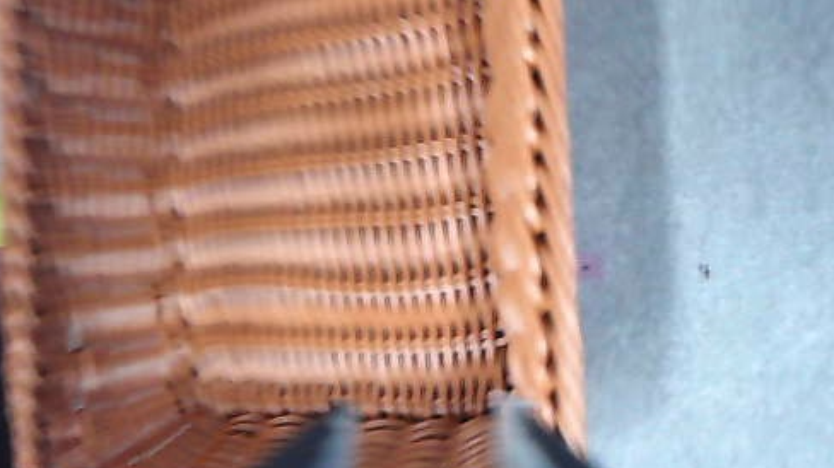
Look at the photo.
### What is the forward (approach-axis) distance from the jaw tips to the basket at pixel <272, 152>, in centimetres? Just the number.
16.4

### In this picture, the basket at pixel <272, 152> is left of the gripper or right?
left

